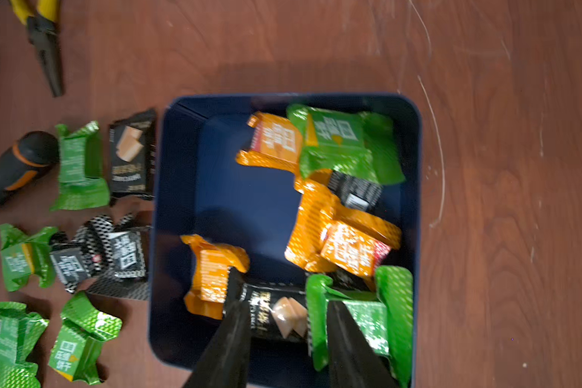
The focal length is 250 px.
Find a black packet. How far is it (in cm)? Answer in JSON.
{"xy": [132, 132], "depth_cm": 24.9}
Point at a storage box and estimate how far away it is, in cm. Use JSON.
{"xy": [233, 203], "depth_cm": 23.6}
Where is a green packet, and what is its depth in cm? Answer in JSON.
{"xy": [89, 327], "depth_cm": 24.4}
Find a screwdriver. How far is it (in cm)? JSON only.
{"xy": [27, 161], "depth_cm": 25.0}
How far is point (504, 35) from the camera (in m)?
0.208
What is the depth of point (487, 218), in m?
0.201
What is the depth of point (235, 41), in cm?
24.7
